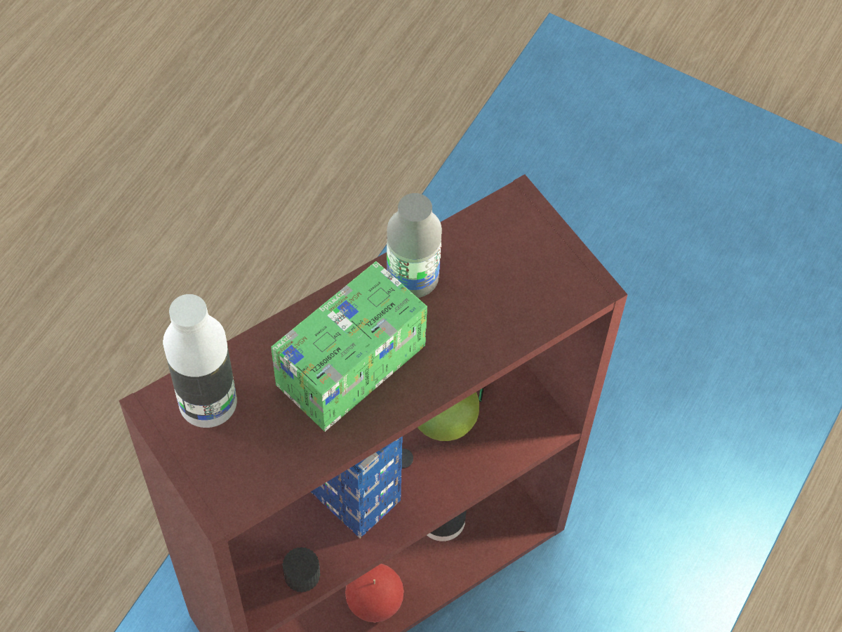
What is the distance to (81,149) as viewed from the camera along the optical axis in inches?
119.77

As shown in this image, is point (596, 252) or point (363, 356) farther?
point (596, 252)

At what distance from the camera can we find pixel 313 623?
1.860 m

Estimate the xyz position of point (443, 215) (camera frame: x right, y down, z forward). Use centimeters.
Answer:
(3.2, -14.1, 217.3)

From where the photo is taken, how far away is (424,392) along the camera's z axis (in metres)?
1.384

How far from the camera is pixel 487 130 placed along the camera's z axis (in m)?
2.248

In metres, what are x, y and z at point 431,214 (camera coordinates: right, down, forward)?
(0.009, -0.088, 1.345)

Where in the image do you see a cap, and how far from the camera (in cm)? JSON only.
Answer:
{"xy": [301, 569], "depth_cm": 156.3}

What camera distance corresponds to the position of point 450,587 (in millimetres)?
1886

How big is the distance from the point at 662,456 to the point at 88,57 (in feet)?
5.529

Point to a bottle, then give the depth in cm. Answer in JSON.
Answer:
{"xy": [199, 363], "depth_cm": 126.2}

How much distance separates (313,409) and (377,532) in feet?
1.030

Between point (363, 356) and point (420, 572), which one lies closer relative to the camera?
point (363, 356)

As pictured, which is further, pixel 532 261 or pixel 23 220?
pixel 23 220

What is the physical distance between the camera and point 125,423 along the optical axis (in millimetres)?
2749

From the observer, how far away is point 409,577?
189.1cm

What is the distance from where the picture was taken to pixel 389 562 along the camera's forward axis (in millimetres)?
1900

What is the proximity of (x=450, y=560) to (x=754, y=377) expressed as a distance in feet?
1.599

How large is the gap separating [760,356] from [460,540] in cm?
49.0
